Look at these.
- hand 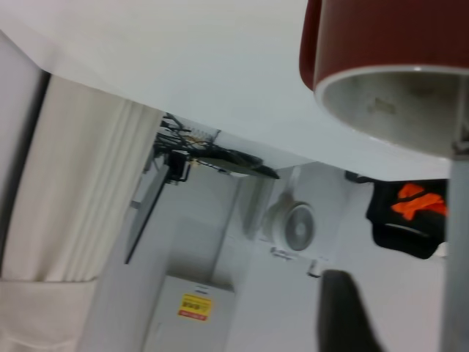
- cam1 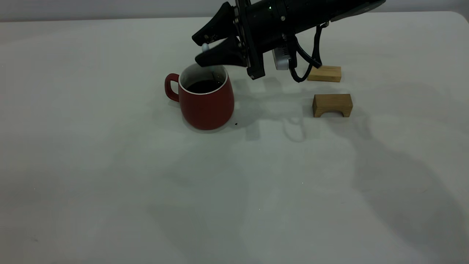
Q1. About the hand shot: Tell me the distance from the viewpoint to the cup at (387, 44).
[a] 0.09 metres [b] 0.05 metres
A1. [a] 0.09 metres

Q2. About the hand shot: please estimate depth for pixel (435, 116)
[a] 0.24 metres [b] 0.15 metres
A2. [b] 0.15 metres

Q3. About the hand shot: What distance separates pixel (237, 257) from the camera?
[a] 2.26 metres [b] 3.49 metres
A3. [b] 3.49 metres

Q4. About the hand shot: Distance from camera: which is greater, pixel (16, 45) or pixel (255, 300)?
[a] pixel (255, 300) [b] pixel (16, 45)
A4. [a] pixel (255, 300)

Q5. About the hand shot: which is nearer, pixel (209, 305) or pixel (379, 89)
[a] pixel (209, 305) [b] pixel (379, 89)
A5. [b] pixel (379, 89)

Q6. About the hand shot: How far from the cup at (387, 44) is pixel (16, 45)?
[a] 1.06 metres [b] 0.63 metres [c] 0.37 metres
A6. [b] 0.63 metres

